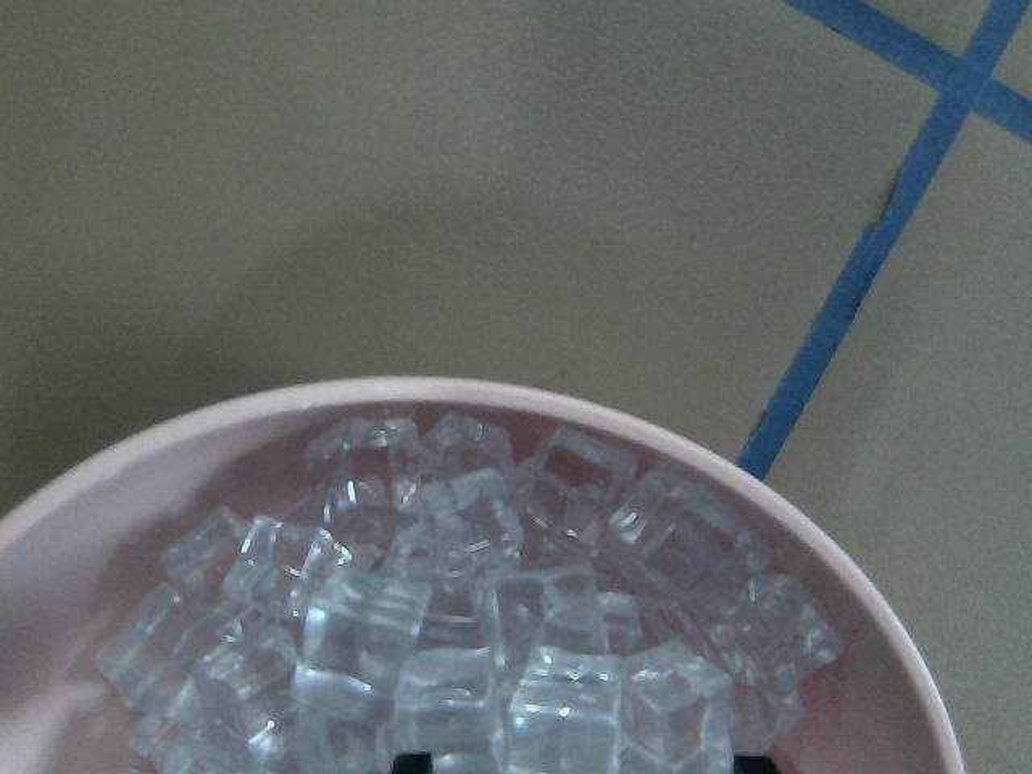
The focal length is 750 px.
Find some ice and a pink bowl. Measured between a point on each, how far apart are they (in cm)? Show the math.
Ice: pixel (363, 620), depth ≈ 15.8 cm
Pink bowl: pixel (81, 544), depth ≈ 14.5 cm
Difference across the image ≈ 5.6 cm
Depth difference = 15.8 - 14.5 = 1.3 cm
Straight-line distance = √(difference across the image² + depth difference²) = √(5.6² + 1.3²) = 5.7 cm
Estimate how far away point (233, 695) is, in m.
0.176
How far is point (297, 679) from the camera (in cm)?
16.1
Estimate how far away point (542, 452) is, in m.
0.169
